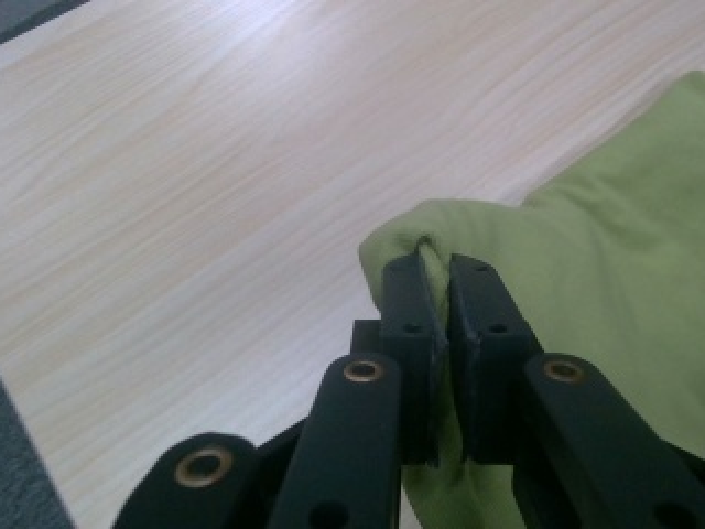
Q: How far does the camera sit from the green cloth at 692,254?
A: about 0.236 m
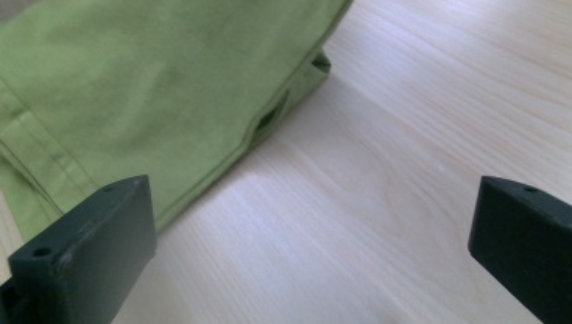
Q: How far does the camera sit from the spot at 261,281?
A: about 0.141 m
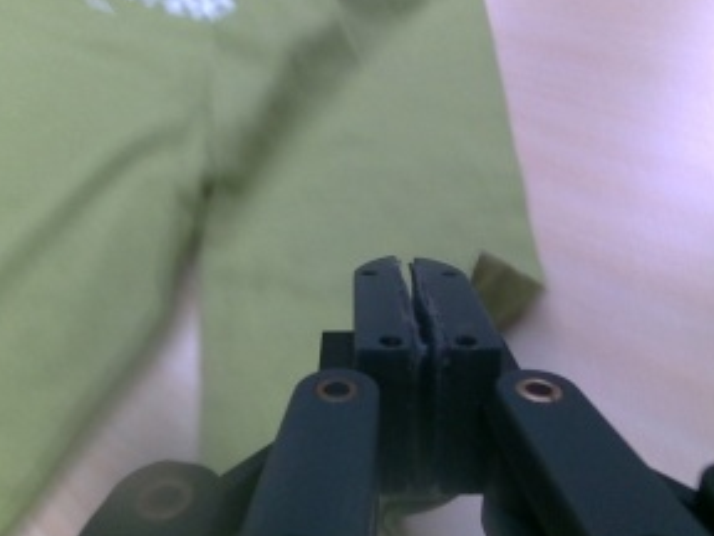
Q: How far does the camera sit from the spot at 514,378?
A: about 0.073 m
